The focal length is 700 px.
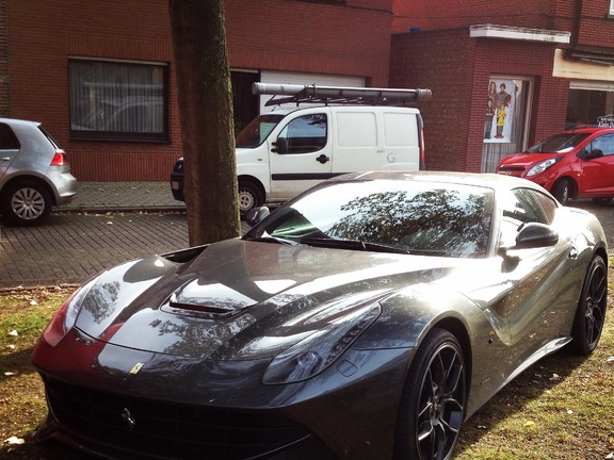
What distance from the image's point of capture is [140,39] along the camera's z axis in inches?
673

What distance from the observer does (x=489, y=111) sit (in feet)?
66.7

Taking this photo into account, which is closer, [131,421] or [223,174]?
[131,421]

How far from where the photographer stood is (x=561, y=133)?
16.5 meters

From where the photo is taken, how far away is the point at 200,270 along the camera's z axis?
384 centimetres

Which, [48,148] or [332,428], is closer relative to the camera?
[332,428]

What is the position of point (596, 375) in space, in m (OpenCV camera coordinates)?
(2.04, 1.02, 4.88)

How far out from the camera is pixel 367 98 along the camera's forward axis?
1447 cm

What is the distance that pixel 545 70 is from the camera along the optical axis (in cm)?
2071

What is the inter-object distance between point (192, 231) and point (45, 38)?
40.6 ft

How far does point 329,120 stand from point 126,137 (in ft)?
21.5

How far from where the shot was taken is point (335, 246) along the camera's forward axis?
4.15 m

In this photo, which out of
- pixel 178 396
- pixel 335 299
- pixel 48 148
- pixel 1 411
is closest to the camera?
pixel 178 396

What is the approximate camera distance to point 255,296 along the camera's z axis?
11.1 ft

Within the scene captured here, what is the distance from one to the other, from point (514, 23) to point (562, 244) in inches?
742

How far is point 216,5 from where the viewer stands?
5.43 m

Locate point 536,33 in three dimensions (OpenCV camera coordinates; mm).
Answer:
(6537, -5597, 19752)

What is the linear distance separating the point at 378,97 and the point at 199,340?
39.3ft

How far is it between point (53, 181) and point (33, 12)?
6.64m

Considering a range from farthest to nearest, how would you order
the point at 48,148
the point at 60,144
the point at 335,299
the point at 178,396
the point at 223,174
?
the point at 60,144 → the point at 48,148 → the point at 223,174 → the point at 335,299 → the point at 178,396

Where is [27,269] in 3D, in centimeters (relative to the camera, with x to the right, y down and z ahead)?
(-316, 45, 793)

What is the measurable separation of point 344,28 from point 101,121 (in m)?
7.14

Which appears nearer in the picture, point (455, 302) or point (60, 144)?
point (455, 302)
